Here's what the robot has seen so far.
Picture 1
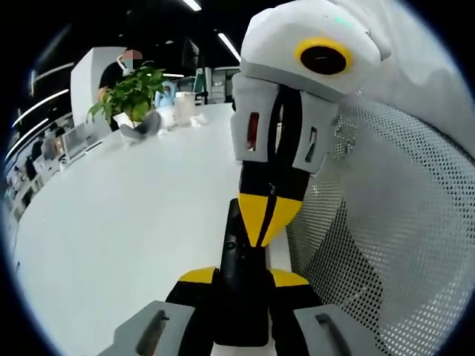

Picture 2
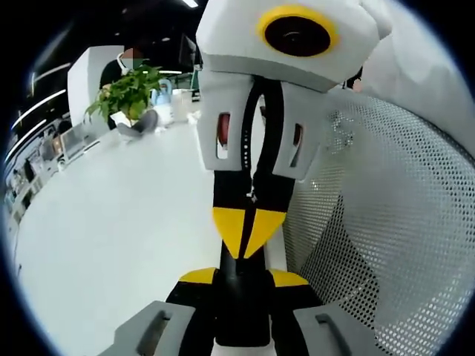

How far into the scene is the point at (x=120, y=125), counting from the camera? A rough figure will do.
360 millimetres
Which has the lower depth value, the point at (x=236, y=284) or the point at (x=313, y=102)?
The point at (x=313, y=102)
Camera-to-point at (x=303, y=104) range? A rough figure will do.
76 millimetres
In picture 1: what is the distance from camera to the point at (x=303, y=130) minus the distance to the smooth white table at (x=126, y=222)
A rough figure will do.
-68 millimetres
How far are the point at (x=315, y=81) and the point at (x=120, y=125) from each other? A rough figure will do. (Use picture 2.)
573 millimetres
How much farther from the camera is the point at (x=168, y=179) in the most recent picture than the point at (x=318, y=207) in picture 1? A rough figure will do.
58 millimetres
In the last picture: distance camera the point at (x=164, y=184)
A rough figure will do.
229 millimetres
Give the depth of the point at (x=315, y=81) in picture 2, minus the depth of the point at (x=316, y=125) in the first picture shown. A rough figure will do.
-33 millimetres
